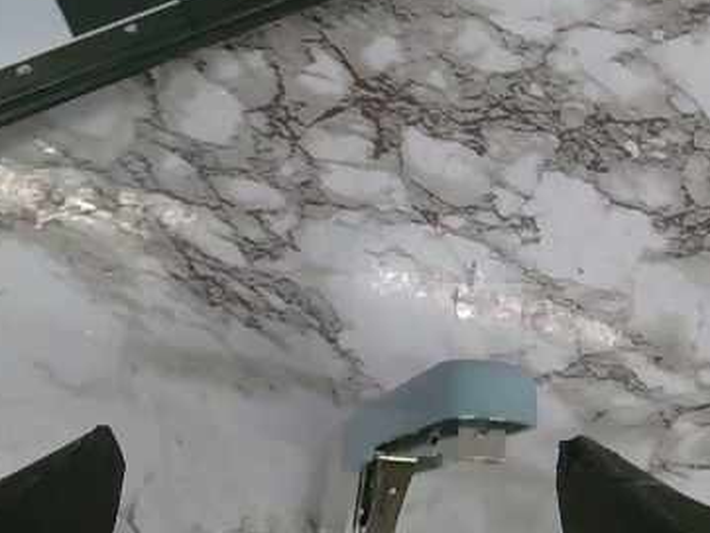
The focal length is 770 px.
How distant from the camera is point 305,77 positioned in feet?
0.955

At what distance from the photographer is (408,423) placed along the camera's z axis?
8.36 inches

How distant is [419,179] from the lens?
11.89 inches

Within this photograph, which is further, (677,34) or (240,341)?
(677,34)

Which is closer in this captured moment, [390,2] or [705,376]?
[390,2]

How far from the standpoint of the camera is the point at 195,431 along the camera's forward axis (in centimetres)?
28.1

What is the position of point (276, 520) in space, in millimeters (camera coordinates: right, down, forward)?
(-30, 97, 288)

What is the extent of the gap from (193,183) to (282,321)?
0.059 meters

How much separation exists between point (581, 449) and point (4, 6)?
0.217m

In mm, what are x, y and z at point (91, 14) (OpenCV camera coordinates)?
(-83, -78, 253)

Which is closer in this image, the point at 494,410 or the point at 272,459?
the point at 494,410

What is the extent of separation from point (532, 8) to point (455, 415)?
0.629 ft

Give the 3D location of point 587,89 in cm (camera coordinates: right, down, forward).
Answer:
(9.4, -7.1, 31.9)

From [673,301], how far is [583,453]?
22.3 cm

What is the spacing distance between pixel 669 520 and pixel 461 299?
0.213 meters

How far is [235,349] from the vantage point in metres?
0.284

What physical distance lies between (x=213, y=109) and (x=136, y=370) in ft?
0.319

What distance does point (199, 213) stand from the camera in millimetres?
281

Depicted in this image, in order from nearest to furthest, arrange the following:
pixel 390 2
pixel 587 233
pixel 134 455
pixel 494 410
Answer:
pixel 494 410 → pixel 134 455 → pixel 390 2 → pixel 587 233

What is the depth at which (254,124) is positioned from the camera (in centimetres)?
28.6

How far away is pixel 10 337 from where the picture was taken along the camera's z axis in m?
0.266

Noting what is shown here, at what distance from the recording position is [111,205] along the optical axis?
0.900 ft

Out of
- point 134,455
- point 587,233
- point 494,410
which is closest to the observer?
point 494,410
